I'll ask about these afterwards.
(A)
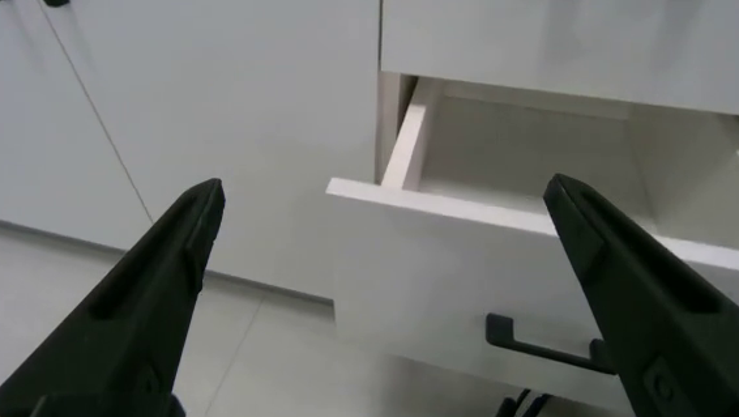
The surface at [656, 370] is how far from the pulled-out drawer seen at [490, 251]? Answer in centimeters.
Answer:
roughly 20.1cm
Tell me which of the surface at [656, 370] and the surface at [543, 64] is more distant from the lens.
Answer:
the surface at [543, 64]
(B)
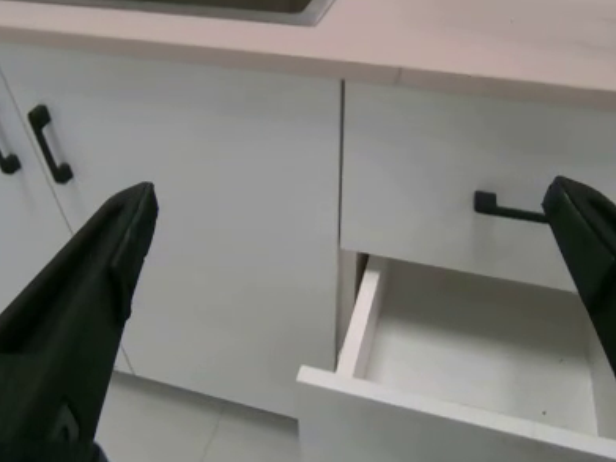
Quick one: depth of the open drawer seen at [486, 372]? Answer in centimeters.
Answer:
roughly 64.8cm
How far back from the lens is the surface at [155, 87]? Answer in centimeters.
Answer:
roughly 50.1cm
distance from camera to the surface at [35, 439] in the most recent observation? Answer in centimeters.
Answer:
roughly 7.1cm
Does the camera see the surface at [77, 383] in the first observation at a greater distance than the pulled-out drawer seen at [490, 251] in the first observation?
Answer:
no
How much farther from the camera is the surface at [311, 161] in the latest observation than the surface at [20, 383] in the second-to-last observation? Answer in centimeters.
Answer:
44.5cm
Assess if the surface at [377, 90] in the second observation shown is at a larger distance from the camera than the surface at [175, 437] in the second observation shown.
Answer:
no
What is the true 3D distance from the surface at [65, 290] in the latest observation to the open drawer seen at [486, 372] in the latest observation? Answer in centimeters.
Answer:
roughly 63.9cm
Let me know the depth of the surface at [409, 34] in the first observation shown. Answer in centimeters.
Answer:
roughly 38.0cm
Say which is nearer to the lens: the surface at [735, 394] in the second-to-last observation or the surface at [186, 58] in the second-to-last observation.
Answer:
the surface at [735, 394] in the second-to-last observation
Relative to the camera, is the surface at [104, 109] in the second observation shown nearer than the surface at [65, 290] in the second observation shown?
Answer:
no
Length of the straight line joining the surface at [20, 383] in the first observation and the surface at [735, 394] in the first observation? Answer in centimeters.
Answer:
roughly 11.1cm
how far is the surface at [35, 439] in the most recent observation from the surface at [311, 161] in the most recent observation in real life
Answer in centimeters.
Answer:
roughly 45.0cm
